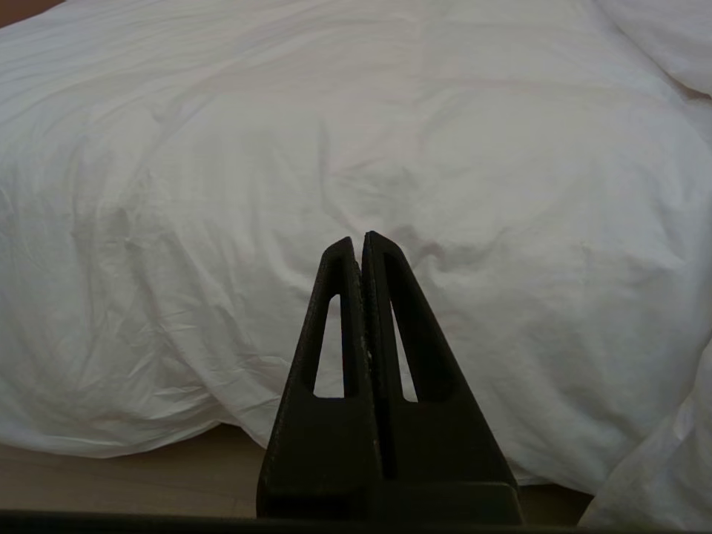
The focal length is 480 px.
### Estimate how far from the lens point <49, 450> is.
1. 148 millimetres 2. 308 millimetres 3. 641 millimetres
3

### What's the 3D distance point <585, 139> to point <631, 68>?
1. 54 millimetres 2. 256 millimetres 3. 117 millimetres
2

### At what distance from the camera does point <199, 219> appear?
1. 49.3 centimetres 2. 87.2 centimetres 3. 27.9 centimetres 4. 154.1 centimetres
1

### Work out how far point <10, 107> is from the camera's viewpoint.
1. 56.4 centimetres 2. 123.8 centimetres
1

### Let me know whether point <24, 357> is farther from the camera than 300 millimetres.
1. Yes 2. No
1

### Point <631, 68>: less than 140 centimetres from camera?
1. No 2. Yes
2

